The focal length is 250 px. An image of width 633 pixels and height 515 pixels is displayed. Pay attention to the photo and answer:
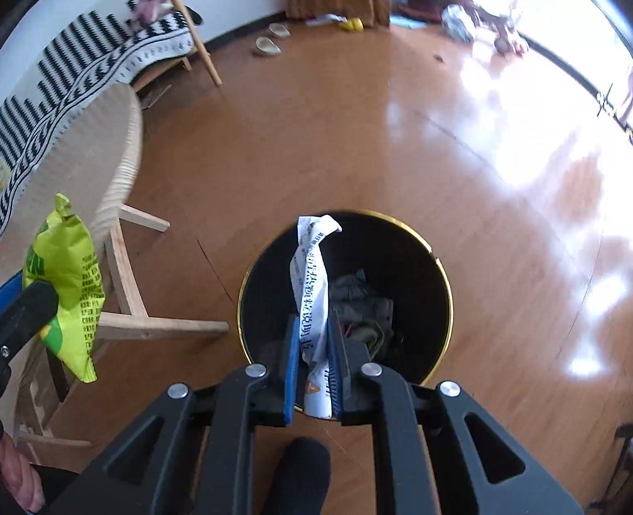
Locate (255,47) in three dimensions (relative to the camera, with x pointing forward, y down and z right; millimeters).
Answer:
(1061, -1224, -353)

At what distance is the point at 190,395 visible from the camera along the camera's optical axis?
6.1 centimetres

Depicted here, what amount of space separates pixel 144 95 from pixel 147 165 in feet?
3.459

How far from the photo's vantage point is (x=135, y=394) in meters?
0.504

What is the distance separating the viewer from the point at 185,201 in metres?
0.708

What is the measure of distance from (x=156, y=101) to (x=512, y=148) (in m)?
1.858

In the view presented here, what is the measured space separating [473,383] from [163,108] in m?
1.739

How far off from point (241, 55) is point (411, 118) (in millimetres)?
1172

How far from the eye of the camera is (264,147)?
0.738 metres

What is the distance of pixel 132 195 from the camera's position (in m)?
0.783

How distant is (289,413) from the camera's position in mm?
63

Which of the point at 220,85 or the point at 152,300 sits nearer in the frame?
the point at 152,300

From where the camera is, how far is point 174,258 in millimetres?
635

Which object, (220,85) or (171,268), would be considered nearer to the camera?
(171,268)

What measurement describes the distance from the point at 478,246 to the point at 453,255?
7.9cm

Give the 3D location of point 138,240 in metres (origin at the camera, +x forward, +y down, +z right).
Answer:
(0.688, -0.060, -0.591)

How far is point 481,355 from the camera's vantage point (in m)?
0.444

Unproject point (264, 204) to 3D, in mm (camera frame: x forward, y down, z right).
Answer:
(652, -141, -138)

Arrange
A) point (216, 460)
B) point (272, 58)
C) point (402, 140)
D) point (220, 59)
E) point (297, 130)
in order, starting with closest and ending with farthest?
point (216, 460), point (402, 140), point (297, 130), point (272, 58), point (220, 59)

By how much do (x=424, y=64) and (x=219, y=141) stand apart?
1005mm

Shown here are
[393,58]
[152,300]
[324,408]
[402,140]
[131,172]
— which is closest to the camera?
[324,408]

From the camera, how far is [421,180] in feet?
2.029

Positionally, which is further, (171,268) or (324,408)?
(171,268)
